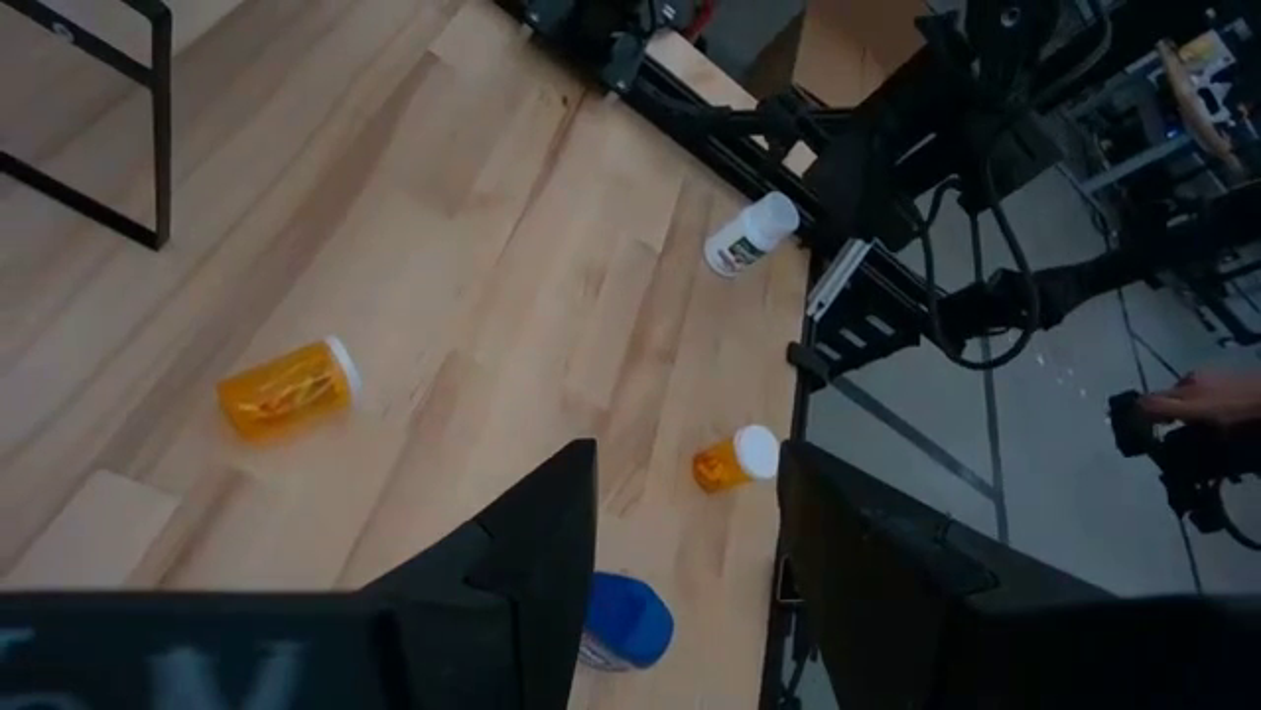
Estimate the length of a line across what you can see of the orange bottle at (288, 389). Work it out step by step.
Physical size ≈ 4.1 cm
Opposite edges: (276, 359), (303, 423)
Apparent size = √((303 − 276)² + (423 − 359)²) = 69 px
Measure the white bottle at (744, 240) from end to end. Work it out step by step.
Physical size ≈ 10.6 cm
Opposite edges: (711, 268), (791, 202)
Apparent size = √((791 − 711)² + (268 − 202)²) = 104 px
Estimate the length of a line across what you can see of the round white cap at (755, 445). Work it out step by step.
Physical size ≈ 4.5 cm
Opposite edges: (753, 477), (758, 424)
Apparent size = √((758 − 753)² + (477 − 424)²) = 53 px
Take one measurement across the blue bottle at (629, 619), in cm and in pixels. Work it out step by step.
Physical size ≈ 5.3 cm
Opposite edges: (620, 669), (637, 580)
Apparent size = √((637 − 620)² + (669 − 580)²) = 91 px
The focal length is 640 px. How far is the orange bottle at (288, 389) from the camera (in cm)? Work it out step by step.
Distance from the camera = focal length × physical size / apparent size = 640 × 4.1 / 69 = 38.0 cm
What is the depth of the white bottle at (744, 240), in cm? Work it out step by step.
Distance from the camera = focal length × physical size / apparent size = 640 × 10.6 / 104 = 65.2 cm
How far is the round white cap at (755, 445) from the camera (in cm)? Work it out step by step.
Distance from the camera = focal length × physical size / apparent size = 640 × 4.5 / 53 = 54.3 cm
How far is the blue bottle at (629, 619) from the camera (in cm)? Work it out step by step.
Distance from the camera = focal length × physical size / apparent size = 640 × 5.3 / 91 = 37.3 cm
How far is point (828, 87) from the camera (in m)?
2.224
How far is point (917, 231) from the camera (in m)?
0.562
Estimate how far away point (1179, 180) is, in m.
4.242
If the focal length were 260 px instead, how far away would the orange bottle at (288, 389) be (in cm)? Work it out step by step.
Distance from the camera = focal length × physical size / apparent size = 260 × 4.1 / 69 = 15.4 cm
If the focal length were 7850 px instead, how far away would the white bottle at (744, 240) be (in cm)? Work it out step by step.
Distance from the camera = focal length × physical size / apparent size = 7850 × 10.6 / 104 = 800.1 cm
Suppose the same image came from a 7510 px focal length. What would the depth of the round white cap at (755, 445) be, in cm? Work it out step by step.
Distance from the camera = focal length × physical size / apparent size = 7510 × 4.5 / 53 = 637.6 cm
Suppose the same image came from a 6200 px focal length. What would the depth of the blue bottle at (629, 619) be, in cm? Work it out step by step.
Distance from the camera = focal length × physical size / apparent size = 6200 × 5.3 / 91 = 361.1 cm
